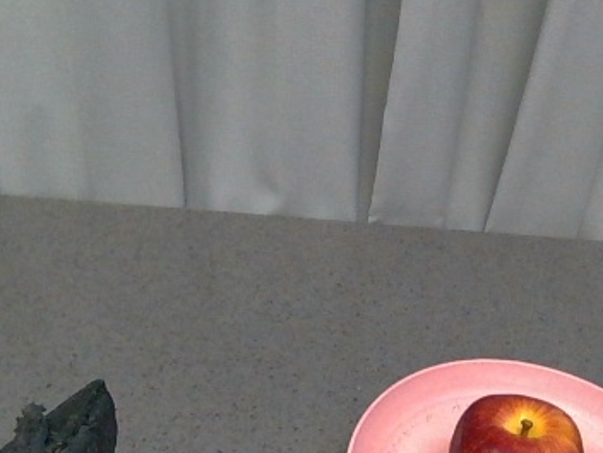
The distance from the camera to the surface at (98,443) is 0.09 m.
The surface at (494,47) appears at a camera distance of 0.66 m.
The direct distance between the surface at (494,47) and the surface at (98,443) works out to 0.64 m.
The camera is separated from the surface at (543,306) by 0.62 m.
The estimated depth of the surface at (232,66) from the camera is 0.69 m.
